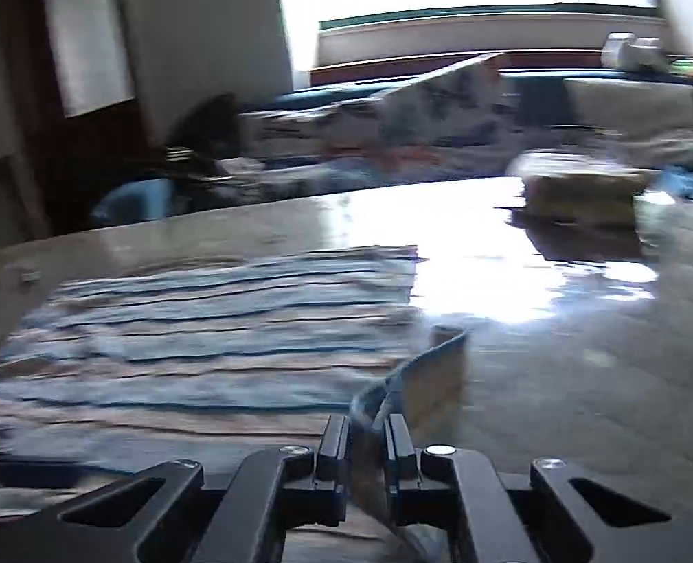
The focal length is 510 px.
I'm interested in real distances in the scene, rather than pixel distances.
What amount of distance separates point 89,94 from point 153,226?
2.473 m

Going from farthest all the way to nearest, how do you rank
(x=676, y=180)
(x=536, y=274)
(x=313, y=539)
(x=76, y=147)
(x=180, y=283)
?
(x=76, y=147) > (x=676, y=180) > (x=180, y=283) > (x=536, y=274) > (x=313, y=539)

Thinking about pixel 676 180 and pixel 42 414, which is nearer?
pixel 42 414

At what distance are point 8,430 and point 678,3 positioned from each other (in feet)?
10.775

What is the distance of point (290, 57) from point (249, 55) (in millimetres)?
187

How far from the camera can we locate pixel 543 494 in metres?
0.077

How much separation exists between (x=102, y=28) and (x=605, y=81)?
2627mm

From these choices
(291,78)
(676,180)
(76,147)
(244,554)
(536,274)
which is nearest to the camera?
(244,554)

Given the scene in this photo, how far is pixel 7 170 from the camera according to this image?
2481mm

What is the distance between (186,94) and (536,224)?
213.2 centimetres

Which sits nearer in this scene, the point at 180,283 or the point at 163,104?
the point at 180,283

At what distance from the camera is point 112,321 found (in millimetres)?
470

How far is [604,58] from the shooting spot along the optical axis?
2056mm

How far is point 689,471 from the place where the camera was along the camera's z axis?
8.20 inches

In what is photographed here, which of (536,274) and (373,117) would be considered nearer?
(536,274)

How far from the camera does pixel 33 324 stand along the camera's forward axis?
1.623 ft

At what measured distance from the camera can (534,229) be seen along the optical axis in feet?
1.689

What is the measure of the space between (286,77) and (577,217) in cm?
196.7

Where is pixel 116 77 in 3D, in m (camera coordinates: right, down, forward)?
(-1.329, -1.182, 2.573)

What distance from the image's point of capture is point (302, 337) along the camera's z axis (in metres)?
0.383

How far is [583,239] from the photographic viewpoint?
0.476m

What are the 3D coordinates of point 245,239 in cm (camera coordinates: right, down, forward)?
(-12.4, -5.1, 61.8)

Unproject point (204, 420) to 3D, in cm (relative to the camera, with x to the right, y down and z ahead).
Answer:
(-9.1, 8.8, 30.9)
